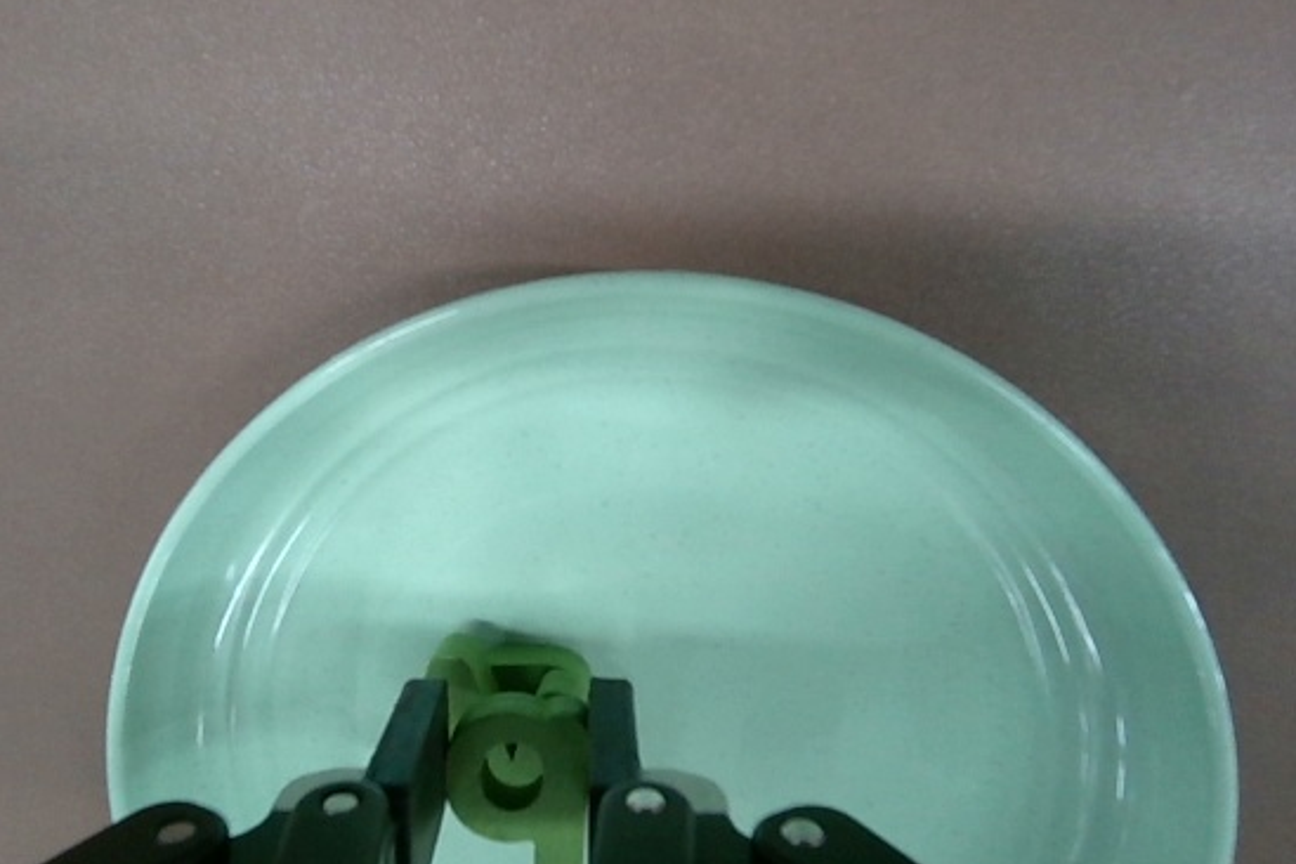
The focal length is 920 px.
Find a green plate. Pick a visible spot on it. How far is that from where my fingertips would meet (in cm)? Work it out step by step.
Where the fingertips would meet: at (514, 767), depth ≈ 16.4 cm
Green plate: at (876, 593), depth ≈ 17.3 cm
Ahead = object depth - fingertip depth = 17.3 - 16.4 = 0.9 cm
Right of the fingertips ≈ 6.8 cm
Down from the fingertips ≈ -2.9 cm
Total distance = sqrt(ahead^2 + right^2 + down^2) = sqrt(0.9^2 + 6.8^2 + (-2.9)^2) = 7.4 cm
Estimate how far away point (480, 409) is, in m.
0.169
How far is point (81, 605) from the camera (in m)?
0.192
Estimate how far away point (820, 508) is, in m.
0.171
